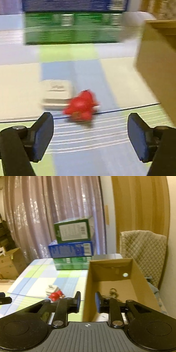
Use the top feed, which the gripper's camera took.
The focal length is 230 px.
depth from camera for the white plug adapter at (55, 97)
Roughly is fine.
It's about 42 centimeters away.

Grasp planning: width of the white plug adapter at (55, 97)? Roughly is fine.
roughly 6 centimeters

